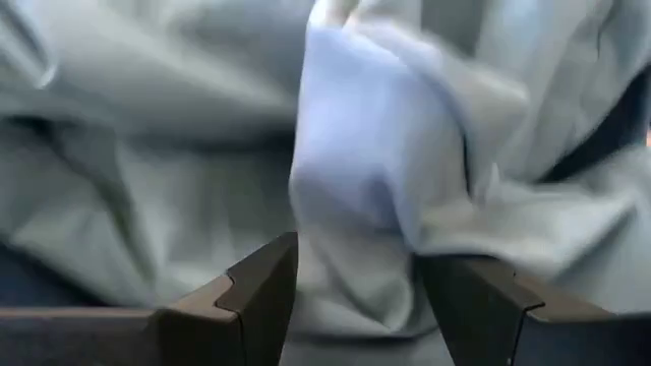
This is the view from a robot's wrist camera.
Input: Point (556, 333) is how far from the camera? In cm, please. Number only.
Output: 5.0
Input: how far apart point (546, 316) and point (294, 253)
In cm, please. Number only.
Output: 6.0
Input: which is deeper point (429, 276) or point (206, 287)
Output: point (429, 276)
Input: Relative to point (546, 316), how far back does point (294, 253) sit? In cm, please. Number only.
Output: 3.8
Input: Can you measure point (556, 333) to point (429, 276)? In cm, please. Number only.
Output: 4.5
Input: dist point (477, 303) to point (232, 323)? In cm, please. Number only.
Output: 5.2
Input: Point (232, 323) — depth? In cm, please. Number only.
Output: 5.1
